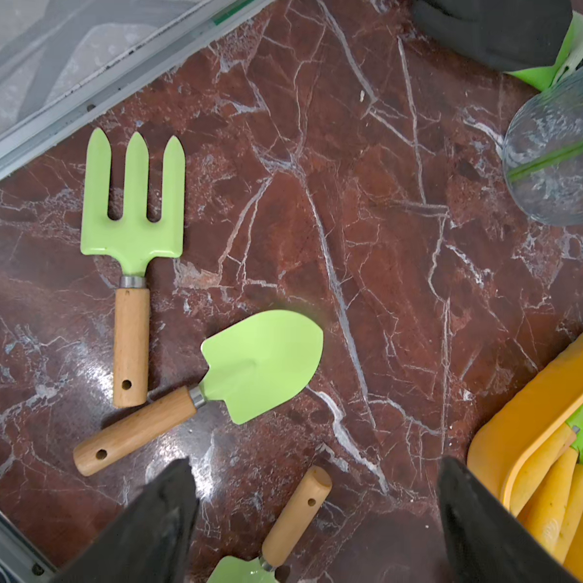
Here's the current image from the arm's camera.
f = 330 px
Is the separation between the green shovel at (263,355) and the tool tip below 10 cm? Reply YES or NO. NO
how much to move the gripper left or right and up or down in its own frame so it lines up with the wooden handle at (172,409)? The gripper should go 10.6 cm left and 9.7 cm down.
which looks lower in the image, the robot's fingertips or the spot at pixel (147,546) In the image, the spot at pixel (147,546) appears lower than the robot's fingertips.
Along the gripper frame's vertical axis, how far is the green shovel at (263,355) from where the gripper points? The gripper's vertical error to the green shovel at (263,355), expressed in its own frame, is 8.3 cm down.
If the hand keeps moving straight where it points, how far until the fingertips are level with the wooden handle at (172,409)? 11.8 cm from the fingertips.
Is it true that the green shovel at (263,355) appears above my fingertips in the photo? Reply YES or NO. YES.
